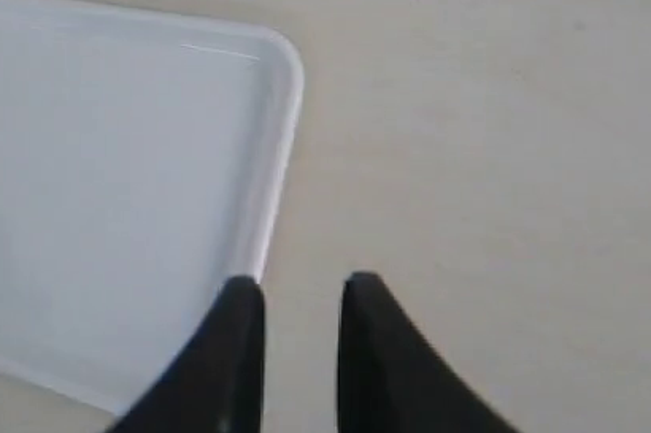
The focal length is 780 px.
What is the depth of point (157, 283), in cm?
38.0
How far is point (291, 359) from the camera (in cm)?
35.3
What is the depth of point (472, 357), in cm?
32.9
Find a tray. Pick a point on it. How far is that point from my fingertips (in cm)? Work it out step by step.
Where the fingertips would meet: pixel (301, 332), depth ≈ 12.0 cm
Tray: pixel (65, 173), depth ≈ 41.1 cm
Ahead = object depth − fingertip depth = 41.1 − 12.0 = 29.1 cm
Right of the fingertips ≈ -12.5 cm
Down from the fingertips ≈ -0.6 cm
Distance = √(ahead² + right² + down²) = √(29.1² + (-12.5)² + (-0.6)²) = 31.7 cm
